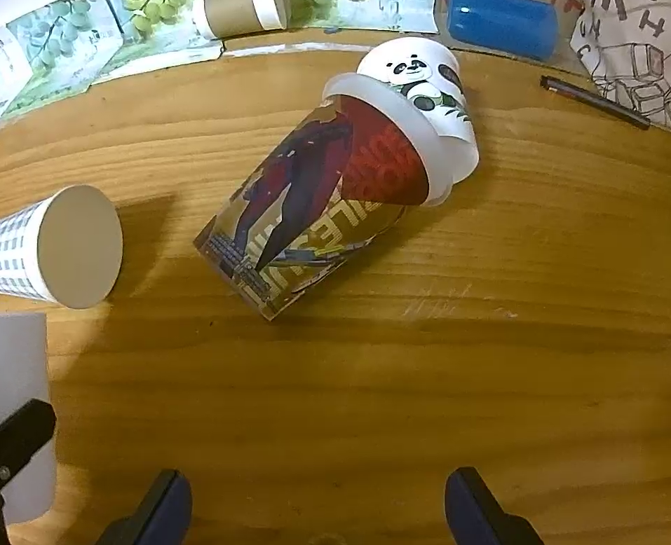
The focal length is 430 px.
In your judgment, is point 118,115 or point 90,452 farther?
point 118,115

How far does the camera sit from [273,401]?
20.0 cm

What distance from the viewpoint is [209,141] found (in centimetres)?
30.8

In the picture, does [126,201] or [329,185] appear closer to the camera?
[329,185]

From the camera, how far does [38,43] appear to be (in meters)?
0.41

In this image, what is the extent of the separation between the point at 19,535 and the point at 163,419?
118mm

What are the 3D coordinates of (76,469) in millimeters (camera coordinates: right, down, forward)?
(-139, 98, 182)

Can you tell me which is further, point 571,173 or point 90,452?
point 571,173

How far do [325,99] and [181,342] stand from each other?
148 mm

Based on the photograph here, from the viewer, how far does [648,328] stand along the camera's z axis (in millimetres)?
213

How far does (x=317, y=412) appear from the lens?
196 millimetres

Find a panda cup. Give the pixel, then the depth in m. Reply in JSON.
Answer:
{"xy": [419, 80], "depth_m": 0.238}

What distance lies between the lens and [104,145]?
0.32 meters

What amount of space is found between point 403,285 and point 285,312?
6.4 centimetres

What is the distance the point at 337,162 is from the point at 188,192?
5.37 inches

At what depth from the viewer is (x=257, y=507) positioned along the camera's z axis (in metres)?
0.17

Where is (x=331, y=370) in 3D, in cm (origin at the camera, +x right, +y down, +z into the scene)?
(-0.2, 4.8, 20.7)

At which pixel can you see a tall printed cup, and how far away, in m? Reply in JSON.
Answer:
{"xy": [320, 203], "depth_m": 0.185}

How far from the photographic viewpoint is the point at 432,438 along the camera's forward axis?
0.19 metres

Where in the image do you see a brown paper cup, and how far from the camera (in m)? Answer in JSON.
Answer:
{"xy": [239, 8], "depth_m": 0.359}
